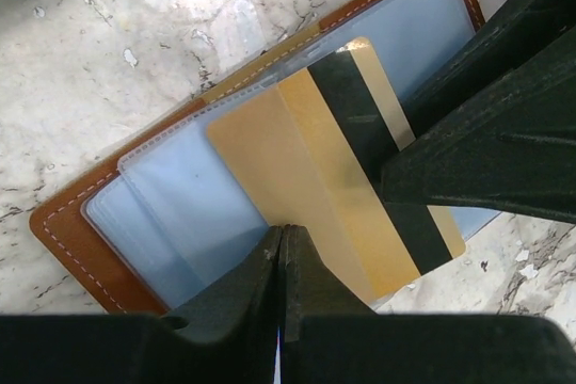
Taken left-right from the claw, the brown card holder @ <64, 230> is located 2.3 inches left.
